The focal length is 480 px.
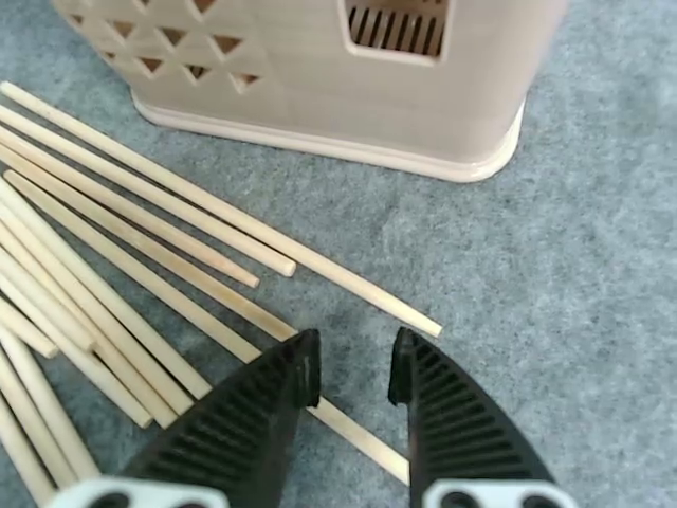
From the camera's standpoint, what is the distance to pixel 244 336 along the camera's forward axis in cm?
15.4

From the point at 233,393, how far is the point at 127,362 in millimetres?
68

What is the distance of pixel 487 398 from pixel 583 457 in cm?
5.7

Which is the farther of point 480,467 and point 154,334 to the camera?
point 154,334

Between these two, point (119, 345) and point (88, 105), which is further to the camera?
point (88, 105)

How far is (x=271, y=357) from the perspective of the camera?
0.369 ft

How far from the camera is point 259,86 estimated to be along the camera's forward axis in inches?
5.61

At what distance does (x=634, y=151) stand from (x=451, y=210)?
6.4 centimetres

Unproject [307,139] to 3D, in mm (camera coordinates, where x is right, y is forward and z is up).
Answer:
(-15, 166, 40)

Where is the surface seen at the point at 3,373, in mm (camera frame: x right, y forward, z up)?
(-113, 154, -38)

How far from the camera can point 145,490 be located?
0.234 ft

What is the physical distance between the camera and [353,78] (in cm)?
12.6

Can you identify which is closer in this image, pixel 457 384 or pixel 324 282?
pixel 457 384

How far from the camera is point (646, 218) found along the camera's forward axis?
0.504 feet

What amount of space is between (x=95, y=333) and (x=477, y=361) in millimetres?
120

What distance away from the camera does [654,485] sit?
5.16 inches

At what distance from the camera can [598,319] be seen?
14.6cm

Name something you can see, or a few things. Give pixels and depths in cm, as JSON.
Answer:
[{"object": "basket", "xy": [318, 106], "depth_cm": 14.5}, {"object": "counter", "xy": [592, 319], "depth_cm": 14.6}]
